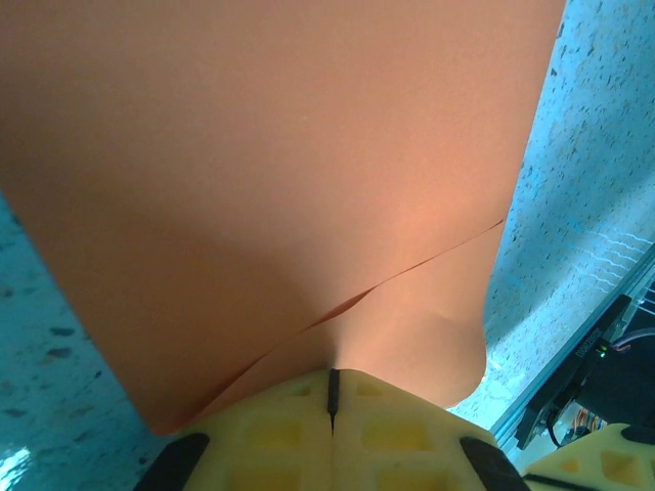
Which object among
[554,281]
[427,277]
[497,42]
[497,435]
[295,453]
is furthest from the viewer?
[497,435]

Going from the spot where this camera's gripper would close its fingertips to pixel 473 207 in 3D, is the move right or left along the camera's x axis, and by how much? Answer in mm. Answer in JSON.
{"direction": "right", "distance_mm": 37}

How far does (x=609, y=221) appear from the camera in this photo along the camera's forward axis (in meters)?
0.227

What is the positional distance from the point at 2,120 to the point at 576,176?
0.172 metres

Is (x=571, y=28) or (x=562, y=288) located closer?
(x=571, y=28)

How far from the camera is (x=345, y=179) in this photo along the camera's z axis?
0.070 meters

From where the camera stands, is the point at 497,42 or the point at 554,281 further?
the point at 554,281

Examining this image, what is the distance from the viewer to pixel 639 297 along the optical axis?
0.534 meters

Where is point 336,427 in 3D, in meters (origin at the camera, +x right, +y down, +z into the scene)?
(0.001, 0.030, 0.065)

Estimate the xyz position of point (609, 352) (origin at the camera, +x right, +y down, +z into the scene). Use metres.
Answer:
(0.263, 0.100, 0.367)

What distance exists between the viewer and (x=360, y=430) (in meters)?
0.065

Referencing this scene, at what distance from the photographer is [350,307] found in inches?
3.43

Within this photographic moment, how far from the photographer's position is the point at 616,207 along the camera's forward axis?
0.731 ft

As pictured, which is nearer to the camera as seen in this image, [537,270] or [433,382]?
[433,382]

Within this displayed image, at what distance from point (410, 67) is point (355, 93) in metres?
0.013

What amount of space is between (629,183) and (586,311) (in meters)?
0.133

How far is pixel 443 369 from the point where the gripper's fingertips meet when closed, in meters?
0.065

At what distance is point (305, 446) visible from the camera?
60mm

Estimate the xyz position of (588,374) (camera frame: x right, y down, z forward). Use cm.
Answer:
(23.8, 11.8, 35.9)

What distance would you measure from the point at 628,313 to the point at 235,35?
1.975ft

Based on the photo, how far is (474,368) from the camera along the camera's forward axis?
166mm

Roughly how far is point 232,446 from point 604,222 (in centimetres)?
23.4

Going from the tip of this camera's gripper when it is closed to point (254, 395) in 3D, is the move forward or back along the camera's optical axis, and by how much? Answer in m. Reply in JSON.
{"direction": "back", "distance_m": 0.017}

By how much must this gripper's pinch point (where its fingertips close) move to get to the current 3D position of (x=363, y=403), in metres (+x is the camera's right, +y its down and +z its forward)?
(0.005, -0.005, -0.020)

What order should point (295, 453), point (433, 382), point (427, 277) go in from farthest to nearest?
point (433, 382)
point (427, 277)
point (295, 453)

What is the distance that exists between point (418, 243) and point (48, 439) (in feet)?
0.251

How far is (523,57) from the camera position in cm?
9.0
